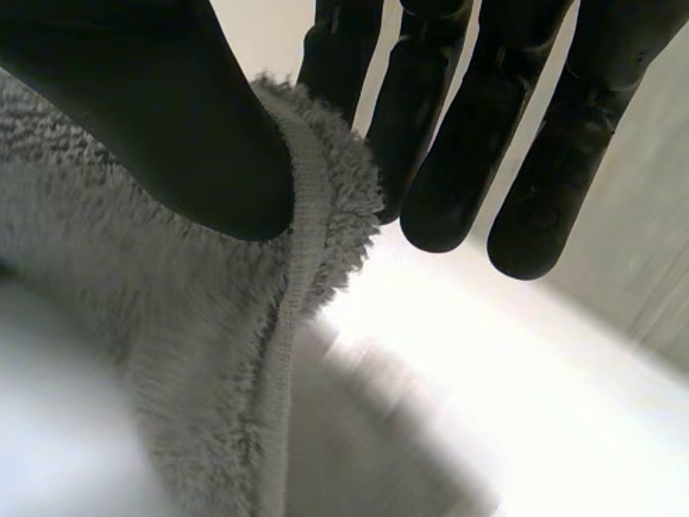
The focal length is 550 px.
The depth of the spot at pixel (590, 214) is 0.57 m.
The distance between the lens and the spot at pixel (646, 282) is 0.54 m.
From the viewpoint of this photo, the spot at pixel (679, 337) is 0.52 m away.
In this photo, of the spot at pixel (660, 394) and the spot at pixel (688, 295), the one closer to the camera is the spot at pixel (660, 394).
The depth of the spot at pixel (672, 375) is 0.51 m.
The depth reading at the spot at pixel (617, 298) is 0.56 m.
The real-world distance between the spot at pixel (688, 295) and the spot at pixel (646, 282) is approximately 0.04 m.
